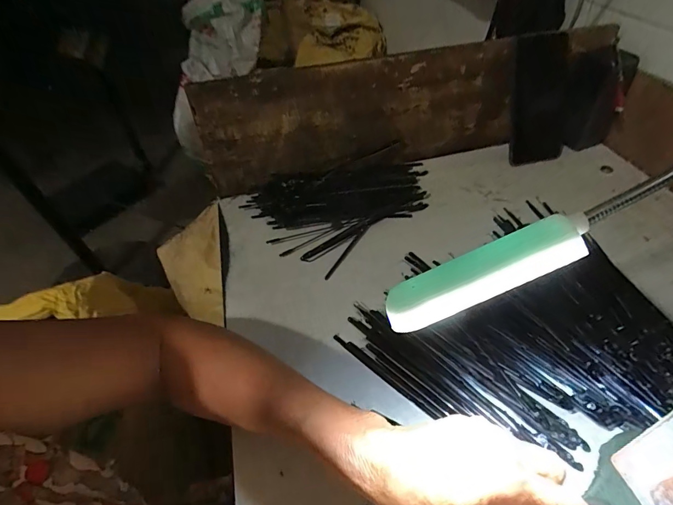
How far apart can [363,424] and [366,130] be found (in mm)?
417

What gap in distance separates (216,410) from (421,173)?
42.3 centimetres

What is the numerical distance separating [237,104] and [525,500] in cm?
48.8

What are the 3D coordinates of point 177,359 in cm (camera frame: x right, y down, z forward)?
(-11.7, 7.8, 28.7)

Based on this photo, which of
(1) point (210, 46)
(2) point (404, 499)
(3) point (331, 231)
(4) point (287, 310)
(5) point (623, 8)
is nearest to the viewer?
(2) point (404, 499)

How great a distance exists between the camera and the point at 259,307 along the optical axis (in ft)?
1.40

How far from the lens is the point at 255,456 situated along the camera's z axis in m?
0.31

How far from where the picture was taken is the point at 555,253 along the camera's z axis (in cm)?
15.6

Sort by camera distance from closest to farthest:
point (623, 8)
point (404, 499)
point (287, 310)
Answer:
point (404, 499), point (287, 310), point (623, 8)

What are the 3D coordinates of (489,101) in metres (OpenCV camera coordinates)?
(0.223, -0.220, 0.571)

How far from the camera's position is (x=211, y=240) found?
82.4 centimetres

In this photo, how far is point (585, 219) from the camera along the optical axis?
0.530 ft

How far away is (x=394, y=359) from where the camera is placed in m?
0.37

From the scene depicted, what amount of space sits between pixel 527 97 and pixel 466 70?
0.11 m

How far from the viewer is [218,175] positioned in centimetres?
54.1

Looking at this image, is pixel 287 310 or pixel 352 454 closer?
pixel 352 454

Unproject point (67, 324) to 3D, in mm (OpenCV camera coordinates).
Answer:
(-188, 50, 274)

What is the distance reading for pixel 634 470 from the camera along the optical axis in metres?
0.16

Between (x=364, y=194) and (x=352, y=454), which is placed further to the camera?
(x=364, y=194)

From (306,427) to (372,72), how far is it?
0.44m

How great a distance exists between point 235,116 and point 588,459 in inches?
20.29

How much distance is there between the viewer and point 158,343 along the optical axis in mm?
294

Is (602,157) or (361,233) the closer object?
(361,233)
